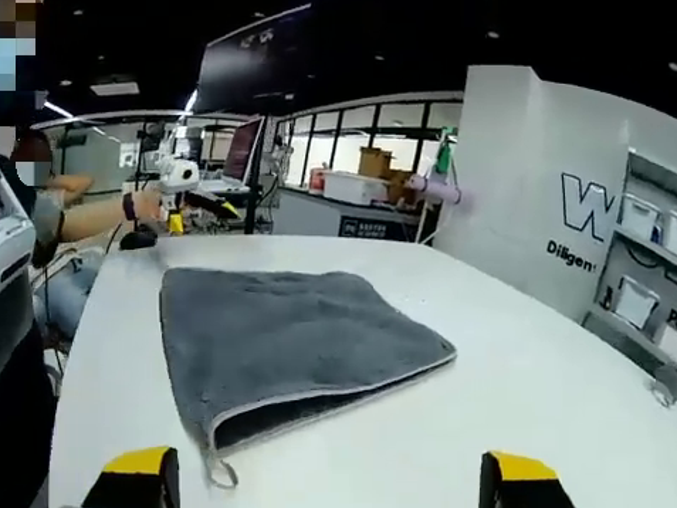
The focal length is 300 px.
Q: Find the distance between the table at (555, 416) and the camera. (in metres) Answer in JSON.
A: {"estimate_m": 0.290}
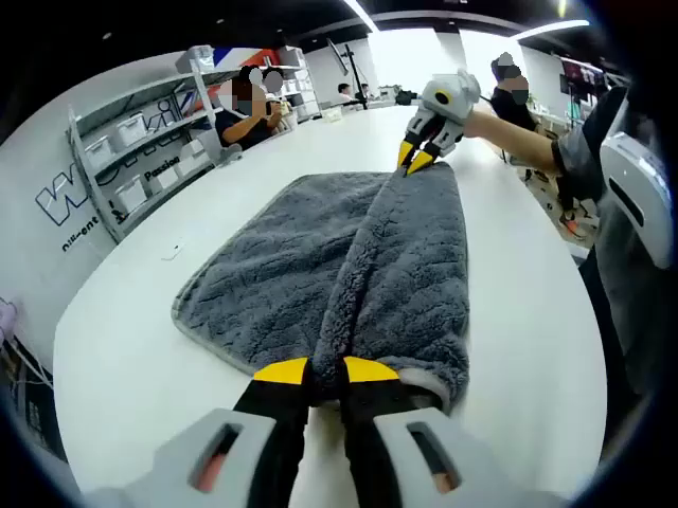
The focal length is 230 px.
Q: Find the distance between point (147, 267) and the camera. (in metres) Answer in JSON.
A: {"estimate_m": 0.337}
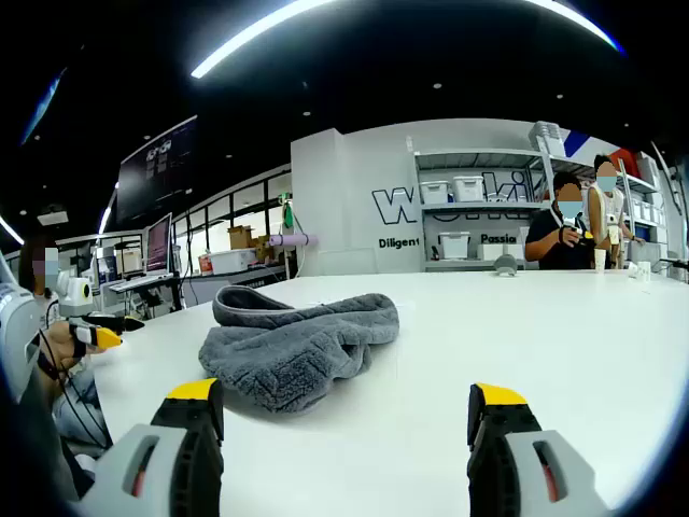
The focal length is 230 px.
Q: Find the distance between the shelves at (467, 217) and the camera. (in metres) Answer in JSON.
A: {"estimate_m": 2.409}
